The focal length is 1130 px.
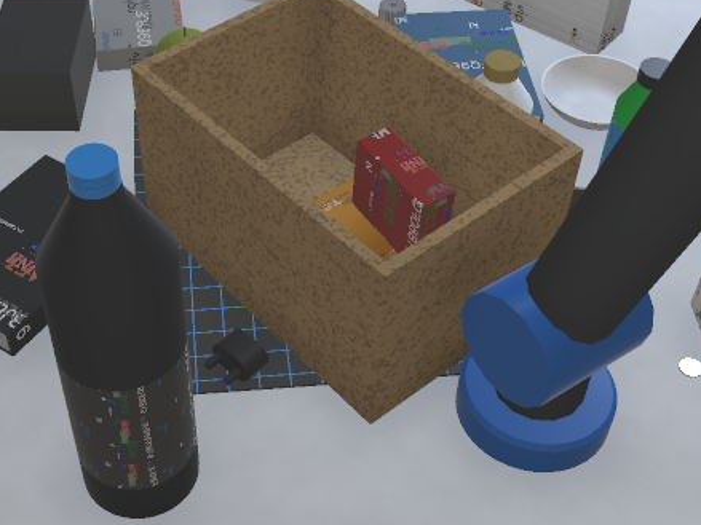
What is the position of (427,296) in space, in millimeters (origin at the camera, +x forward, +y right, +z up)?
(821, 54, -24)

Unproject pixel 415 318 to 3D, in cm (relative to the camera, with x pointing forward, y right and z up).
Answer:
(82.9, 4.7, -4.0)

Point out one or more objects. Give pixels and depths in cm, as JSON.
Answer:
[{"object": "plug", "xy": [238, 356], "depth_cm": 89.1}, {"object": "bottle", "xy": [120, 340], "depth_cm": 67.2}, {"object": "box", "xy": [39, 63], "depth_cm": 106.6}, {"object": "bowl", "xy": [586, 88], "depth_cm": 117.8}]

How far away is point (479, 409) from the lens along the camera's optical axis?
2.812 feet

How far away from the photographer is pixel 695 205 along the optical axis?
63.6 cm

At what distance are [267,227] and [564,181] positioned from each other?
224mm

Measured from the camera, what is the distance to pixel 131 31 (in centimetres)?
118.2

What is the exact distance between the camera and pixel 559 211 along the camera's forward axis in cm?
89.3

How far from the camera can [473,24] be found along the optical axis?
1200mm

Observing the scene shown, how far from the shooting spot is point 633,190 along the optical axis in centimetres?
64.7

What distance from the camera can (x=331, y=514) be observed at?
831mm

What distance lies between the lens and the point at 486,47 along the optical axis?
1174 mm
